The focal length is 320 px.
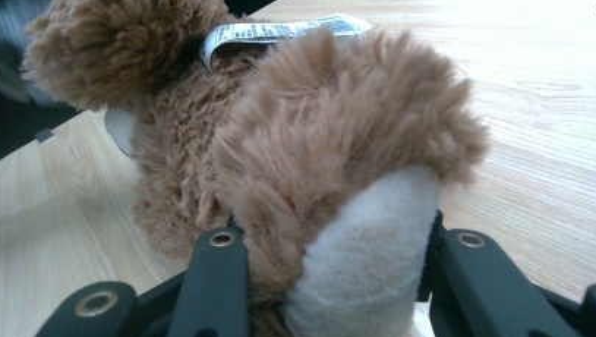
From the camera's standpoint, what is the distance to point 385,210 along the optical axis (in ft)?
0.223

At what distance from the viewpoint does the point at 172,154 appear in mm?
123

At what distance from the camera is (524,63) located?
251 millimetres

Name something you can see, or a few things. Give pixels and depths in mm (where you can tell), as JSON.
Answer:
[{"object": "white label", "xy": [283, 30]}, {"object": "cream sole", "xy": [363, 243], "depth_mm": 67}]

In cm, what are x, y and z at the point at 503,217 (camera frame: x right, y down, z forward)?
(10.6, 2.5, 16.3)

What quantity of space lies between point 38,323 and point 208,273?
22.4cm

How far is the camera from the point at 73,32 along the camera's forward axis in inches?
4.67

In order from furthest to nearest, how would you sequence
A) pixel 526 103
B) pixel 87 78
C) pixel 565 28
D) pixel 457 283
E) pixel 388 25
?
pixel 388 25
pixel 565 28
pixel 526 103
pixel 87 78
pixel 457 283

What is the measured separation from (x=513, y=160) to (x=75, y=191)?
379 mm

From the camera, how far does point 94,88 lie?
0.141 m

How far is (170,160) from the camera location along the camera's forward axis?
0.123m

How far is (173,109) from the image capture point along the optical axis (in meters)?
0.130

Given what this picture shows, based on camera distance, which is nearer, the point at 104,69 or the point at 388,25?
the point at 104,69

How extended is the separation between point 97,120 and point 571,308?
52.8 cm

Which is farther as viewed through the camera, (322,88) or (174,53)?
(174,53)

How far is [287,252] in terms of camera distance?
0.230 feet

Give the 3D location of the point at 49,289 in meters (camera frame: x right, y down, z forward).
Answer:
(-0.178, 0.087, 0.227)

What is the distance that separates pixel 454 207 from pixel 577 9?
0.260 metres
